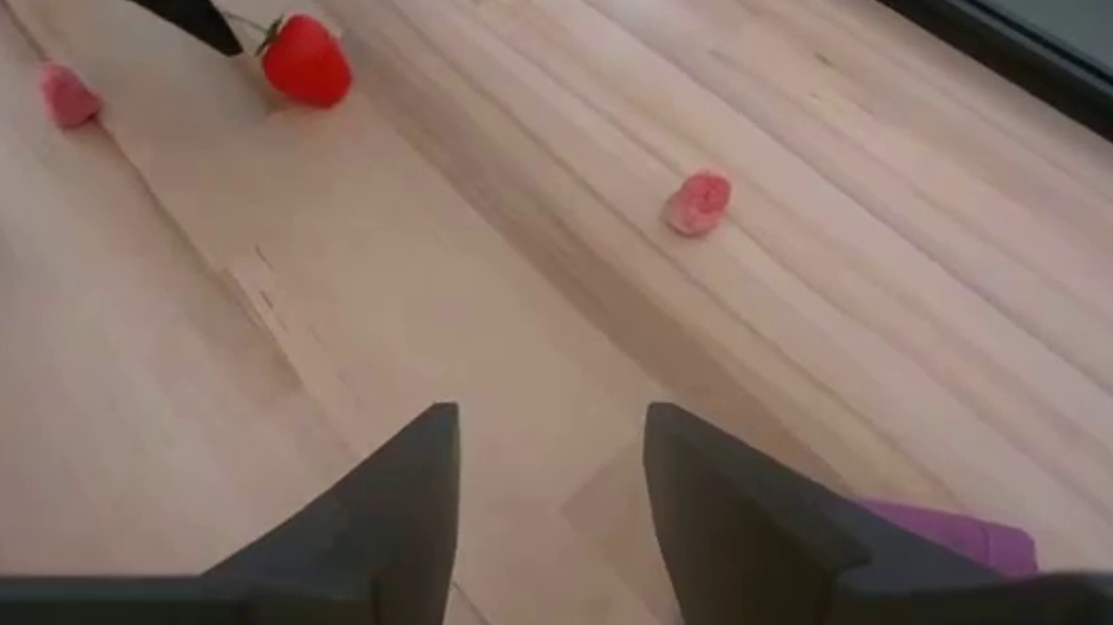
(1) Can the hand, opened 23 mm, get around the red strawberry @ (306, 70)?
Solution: no
